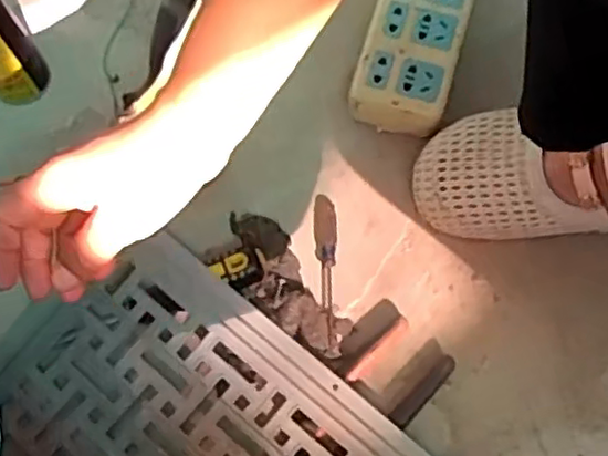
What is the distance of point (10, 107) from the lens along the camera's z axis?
644mm

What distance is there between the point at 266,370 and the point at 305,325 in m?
0.045

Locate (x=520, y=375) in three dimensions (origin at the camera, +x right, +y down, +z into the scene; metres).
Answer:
(0.165, 0.113, 0.558)

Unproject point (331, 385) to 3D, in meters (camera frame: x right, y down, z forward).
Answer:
(0.019, 0.113, 0.524)

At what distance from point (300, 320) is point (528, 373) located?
0.180 metres

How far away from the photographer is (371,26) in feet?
2.043

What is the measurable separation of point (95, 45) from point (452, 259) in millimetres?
365

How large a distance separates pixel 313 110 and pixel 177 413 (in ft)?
0.886

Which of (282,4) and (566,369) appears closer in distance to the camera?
(282,4)

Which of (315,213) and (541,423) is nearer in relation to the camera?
(541,423)

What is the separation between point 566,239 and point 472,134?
4.42 inches

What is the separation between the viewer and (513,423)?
0.543 meters

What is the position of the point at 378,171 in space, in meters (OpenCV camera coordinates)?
(0.062, -0.047, 0.614)

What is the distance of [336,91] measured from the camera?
628mm

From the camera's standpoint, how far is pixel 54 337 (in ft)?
1.801

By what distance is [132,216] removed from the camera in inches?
15.20

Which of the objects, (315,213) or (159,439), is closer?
(159,439)

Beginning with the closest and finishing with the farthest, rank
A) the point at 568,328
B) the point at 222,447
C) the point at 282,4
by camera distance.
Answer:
the point at 282,4 → the point at 222,447 → the point at 568,328

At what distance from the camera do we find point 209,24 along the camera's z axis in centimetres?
37.0

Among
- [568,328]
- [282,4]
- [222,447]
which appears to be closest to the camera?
[282,4]

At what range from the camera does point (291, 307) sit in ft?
1.808

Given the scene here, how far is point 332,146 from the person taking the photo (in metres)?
0.622
